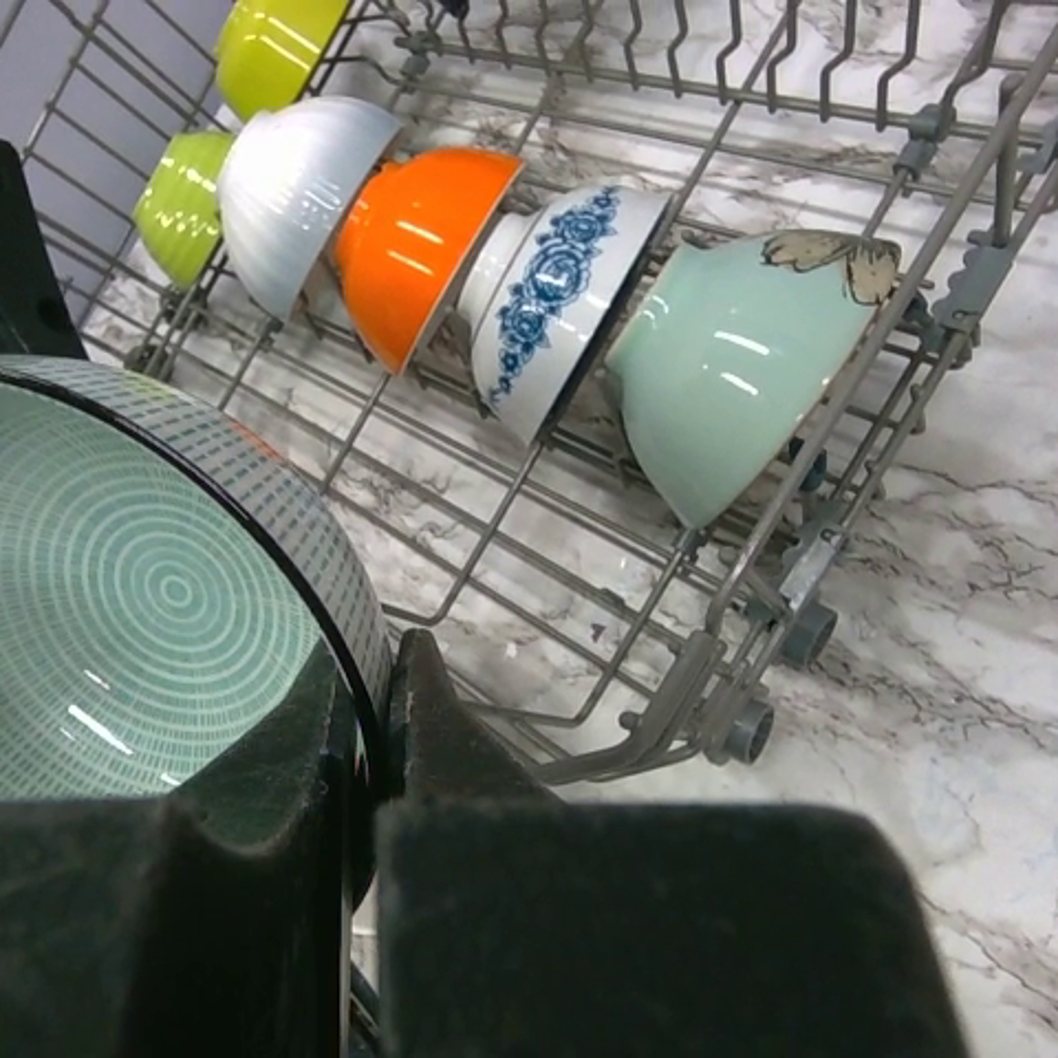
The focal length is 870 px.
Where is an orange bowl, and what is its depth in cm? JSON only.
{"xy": [419, 219], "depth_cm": 37.7}
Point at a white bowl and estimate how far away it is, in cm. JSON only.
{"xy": [300, 159], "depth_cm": 40.7}
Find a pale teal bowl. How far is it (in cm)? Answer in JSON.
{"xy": [728, 353], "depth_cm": 27.7}
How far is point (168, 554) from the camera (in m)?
0.161
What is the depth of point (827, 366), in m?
0.259
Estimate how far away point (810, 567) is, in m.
0.297
